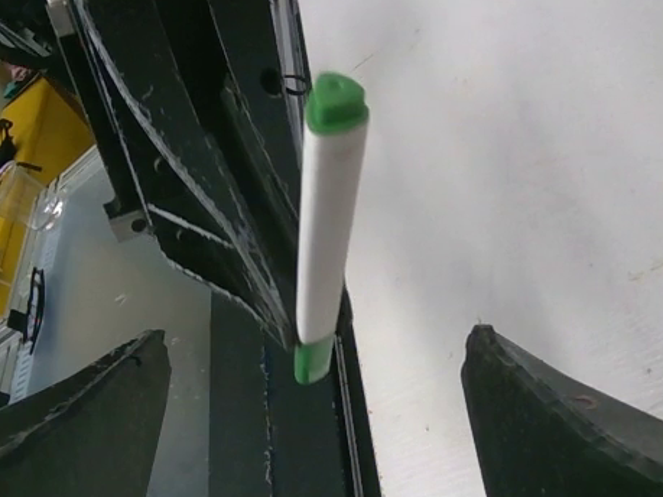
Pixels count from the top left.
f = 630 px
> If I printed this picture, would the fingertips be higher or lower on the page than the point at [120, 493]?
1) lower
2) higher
2
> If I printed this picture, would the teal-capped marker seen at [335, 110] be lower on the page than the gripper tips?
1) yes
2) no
2
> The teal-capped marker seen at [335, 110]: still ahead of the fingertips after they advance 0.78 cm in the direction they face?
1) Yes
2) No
1
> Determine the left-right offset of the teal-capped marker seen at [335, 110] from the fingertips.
0.4 cm right
